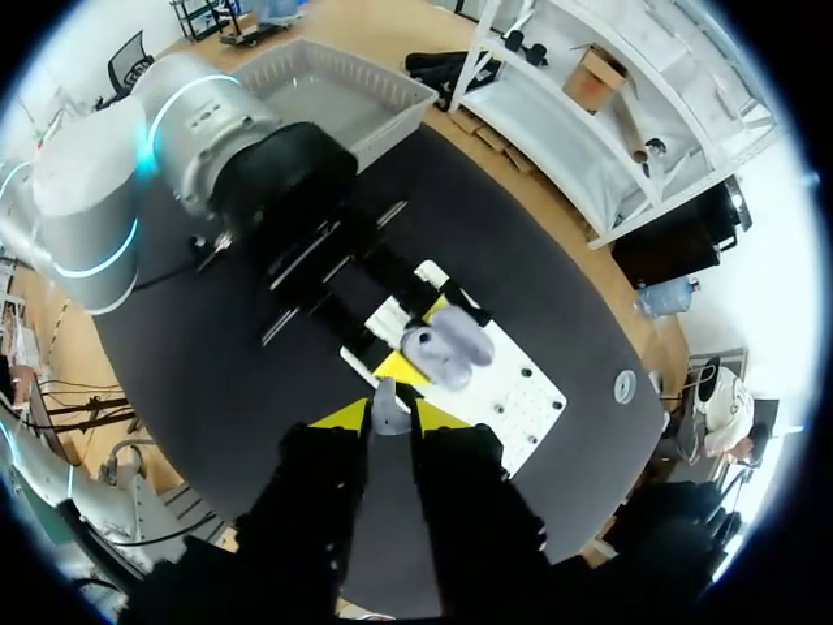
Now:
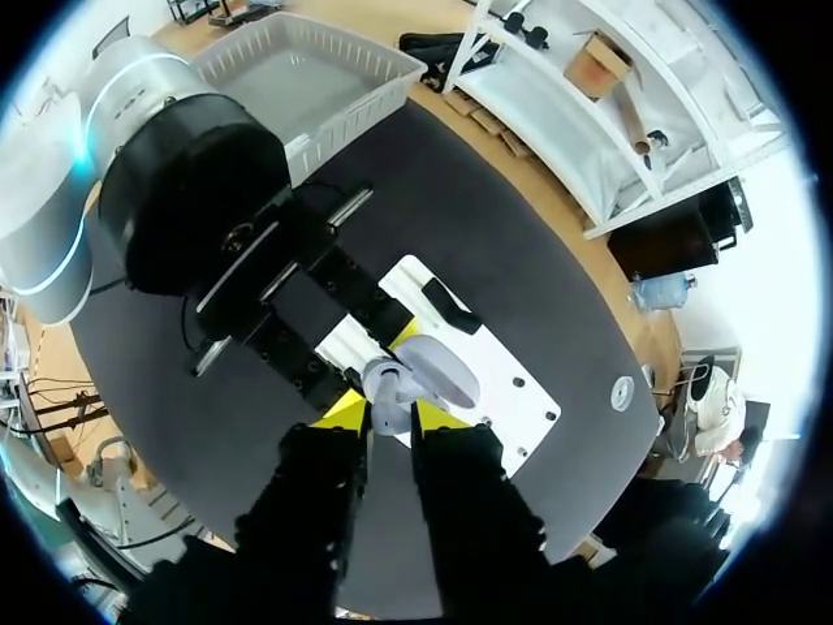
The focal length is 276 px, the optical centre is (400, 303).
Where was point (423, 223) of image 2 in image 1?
[439, 233]
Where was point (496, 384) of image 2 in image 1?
[505, 373]
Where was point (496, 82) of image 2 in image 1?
[499, 100]
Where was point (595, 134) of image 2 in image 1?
[596, 146]
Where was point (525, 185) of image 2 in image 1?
[530, 199]
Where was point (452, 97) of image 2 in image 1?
[458, 115]
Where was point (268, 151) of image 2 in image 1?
[351, 167]
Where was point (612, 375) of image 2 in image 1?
[615, 369]
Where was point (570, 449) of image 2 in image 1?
[578, 439]
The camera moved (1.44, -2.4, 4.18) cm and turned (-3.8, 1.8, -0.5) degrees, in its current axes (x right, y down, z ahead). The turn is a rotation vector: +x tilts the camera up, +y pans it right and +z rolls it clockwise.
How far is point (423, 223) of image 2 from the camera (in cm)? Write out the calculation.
Same point in image 1: (439, 233)
Lens distortion: small
With the camera's turn undone = (439, 233) rotated by (3.8, -1.8, 0.5) degrees = (432, 214)
Parallax in x = 432 - 423 = 9 px, too small to triangulate
Depth ~ 30.9 cm
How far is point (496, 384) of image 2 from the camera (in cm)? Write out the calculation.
Same point in image 1: (505, 373)
Lens distortion: too large to triangulate
Depth ~ 30.0 cm
